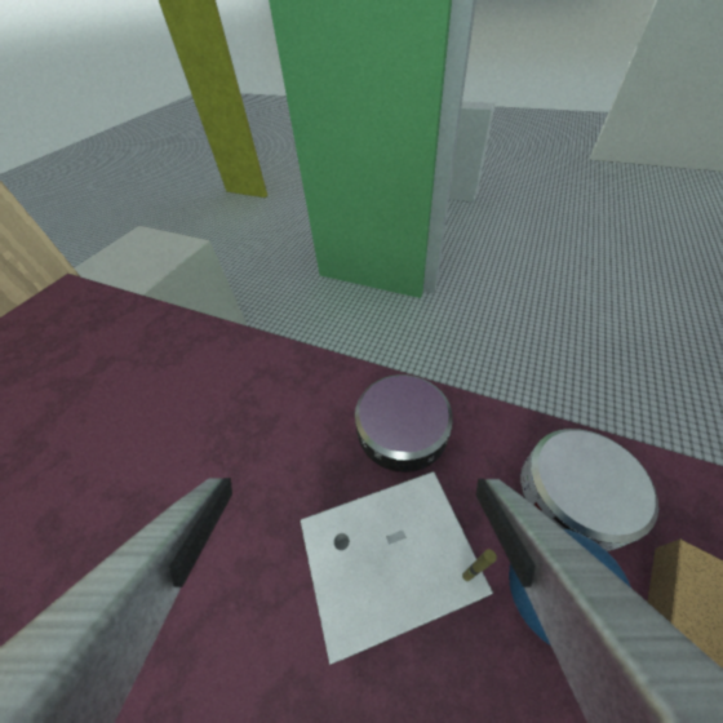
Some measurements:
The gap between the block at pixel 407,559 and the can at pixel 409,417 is 2.0 cm.
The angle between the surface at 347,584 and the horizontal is 0 degrees.
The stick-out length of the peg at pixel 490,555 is 6.2 cm.
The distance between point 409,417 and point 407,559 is 11.0 cm.
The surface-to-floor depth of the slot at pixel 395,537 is 0.4 cm.
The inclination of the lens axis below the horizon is 50 degrees.
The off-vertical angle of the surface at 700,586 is 90 degrees.
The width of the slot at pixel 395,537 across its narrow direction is 0.5 cm.
